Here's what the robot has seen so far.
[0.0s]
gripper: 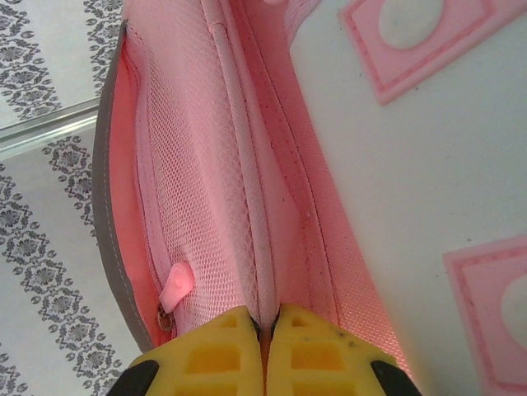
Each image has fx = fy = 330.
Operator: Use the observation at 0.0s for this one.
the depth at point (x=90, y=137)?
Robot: Approx. 65.0 centimetres
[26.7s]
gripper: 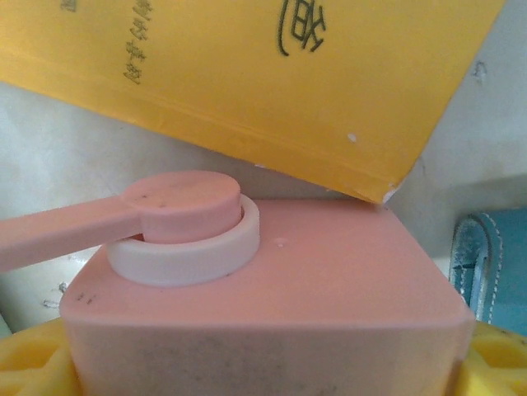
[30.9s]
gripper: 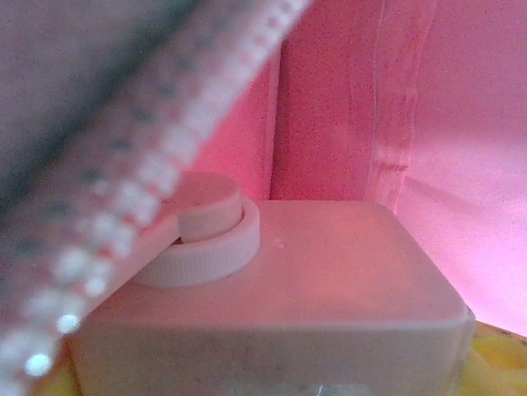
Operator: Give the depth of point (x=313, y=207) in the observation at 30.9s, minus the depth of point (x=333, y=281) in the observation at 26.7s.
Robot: 3.1 centimetres
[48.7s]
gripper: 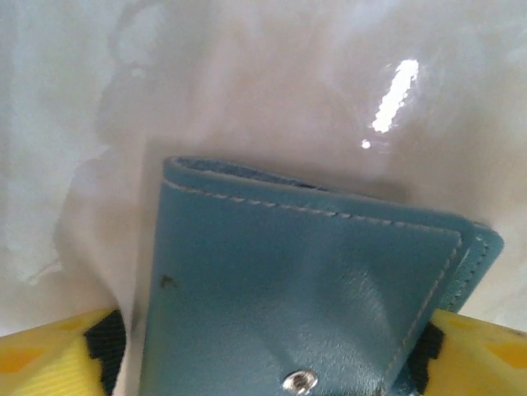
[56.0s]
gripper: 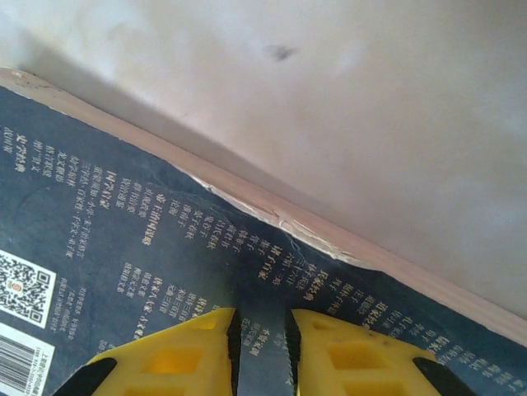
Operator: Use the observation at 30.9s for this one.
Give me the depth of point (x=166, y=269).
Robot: Approx. 6.5 centimetres
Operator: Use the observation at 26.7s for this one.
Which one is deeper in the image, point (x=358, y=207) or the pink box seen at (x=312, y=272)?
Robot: Point (x=358, y=207)
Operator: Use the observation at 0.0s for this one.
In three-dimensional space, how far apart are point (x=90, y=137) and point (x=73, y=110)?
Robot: Approx. 5.8 centimetres
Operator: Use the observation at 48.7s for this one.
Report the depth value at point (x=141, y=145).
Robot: Approx. 7.1 centimetres
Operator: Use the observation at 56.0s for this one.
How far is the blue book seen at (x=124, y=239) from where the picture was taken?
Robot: Approx. 9.4 centimetres
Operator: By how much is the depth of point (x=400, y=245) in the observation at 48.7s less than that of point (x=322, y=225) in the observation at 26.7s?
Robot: 2.1 centimetres
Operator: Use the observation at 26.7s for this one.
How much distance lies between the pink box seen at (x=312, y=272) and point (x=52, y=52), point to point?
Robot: Approx. 7.8 centimetres
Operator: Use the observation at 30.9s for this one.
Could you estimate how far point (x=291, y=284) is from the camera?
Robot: Approx. 6.6 centimetres
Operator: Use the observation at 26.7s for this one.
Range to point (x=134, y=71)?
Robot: Approx. 7.6 centimetres
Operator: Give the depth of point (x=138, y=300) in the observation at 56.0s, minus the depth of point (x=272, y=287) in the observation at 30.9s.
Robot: 3.6 centimetres
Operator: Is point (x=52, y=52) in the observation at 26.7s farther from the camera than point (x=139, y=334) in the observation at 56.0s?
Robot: No
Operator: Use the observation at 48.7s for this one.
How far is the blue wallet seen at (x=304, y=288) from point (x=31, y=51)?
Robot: Approx. 7.2 centimetres
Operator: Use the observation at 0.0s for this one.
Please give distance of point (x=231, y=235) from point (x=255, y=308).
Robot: Approx. 1.9 centimetres
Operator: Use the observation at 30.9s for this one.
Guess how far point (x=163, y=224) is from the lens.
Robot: Approx. 6.4 centimetres
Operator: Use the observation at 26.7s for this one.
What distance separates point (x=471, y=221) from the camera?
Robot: Approx. 10.1 centimetres
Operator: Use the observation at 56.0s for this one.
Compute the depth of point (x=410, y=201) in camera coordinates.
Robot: Approx. 8.4 centimetres
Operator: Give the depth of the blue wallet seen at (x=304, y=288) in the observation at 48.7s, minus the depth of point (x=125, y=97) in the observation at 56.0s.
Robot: -2.1 centimetres
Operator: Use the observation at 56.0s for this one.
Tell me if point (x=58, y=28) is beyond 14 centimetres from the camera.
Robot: No
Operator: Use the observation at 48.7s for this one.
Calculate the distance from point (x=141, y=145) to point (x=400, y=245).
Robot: Approx. 5.9 centimetres
